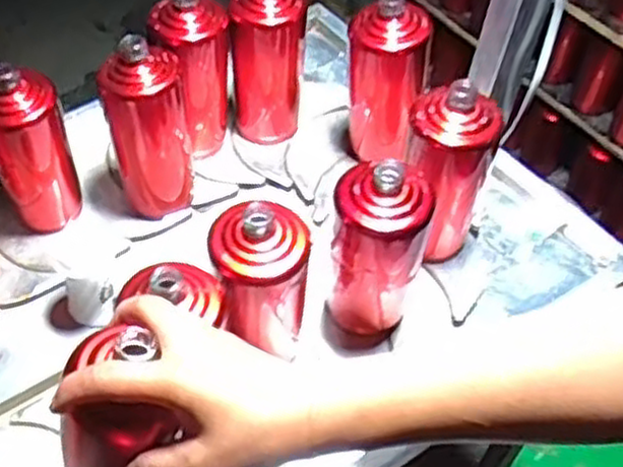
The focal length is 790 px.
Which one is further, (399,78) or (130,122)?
(399,78)

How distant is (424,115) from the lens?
72.8 cm

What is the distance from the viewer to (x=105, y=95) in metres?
0.758

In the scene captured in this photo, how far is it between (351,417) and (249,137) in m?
0.592

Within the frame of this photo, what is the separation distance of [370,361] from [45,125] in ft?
1.274

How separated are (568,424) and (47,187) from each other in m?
0.608

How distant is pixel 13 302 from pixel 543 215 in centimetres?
57.3

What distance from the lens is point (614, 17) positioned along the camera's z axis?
1415mm

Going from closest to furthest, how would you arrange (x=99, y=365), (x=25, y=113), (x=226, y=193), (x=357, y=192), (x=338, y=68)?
(x=99, y=365) → (x=357, y=192) → (x=25, y=113) → (x=226, y=193) → (x=338, y=68)

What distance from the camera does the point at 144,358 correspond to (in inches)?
17.18

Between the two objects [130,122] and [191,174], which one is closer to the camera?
[130,122]

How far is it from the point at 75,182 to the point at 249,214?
30.9 centimetres

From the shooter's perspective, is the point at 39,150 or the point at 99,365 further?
the point at 39,150

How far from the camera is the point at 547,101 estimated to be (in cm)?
162.7

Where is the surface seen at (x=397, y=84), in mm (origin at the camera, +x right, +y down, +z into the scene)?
(95, -166, 903)

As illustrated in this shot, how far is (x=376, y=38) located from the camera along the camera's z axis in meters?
0.814

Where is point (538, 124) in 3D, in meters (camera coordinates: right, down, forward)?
(0.465, -0.225, 1.706)

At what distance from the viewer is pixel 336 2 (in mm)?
2326

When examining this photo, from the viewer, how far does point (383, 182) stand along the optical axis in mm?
661

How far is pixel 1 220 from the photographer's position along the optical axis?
0.862 metres

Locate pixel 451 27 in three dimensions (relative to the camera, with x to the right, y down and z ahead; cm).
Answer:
(30.6, -45.4, 180.6)

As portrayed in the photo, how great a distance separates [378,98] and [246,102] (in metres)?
0.152

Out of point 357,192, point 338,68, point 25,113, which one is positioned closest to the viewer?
point 357,192
